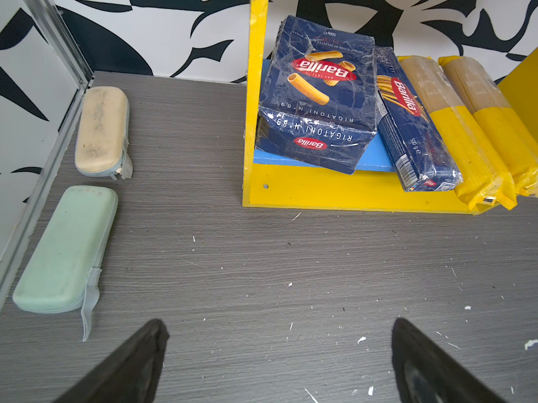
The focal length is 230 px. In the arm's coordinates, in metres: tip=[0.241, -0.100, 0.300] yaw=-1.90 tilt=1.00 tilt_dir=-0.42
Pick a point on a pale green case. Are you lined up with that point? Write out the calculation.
Pale green case: pixel (56, 286)
Going straight down, the gripper lands at: (245, 344)
Error right in the picture: about -0.249 m
Error up in the picture: about 0.061 m
Picture right, in the arm's axes = (cos(yaw), sin(yaw)) = (cos(-1.90), sin(-1.90)) = (-0.323, -0.946)
Picture up, in the arm's axes = (-sin(yaw), cos(yaw)) = (0.946, -0.323)
Move = error right * picture right + error up * picture up = -0.249 * (-0.323, -0.946) + 0.061 * (0.946, -0.323) = (0.138, 0.216) m
Goal = tip + move = (0.241, -0.100) + (0.138, 0.216) = (0.379, 0.116) m
Distance to move = sqrt(0.138^2 + 0.216^2) = 0.256 m
Lined up (within 0.02 m)? 0.256 >= 0.02, so no
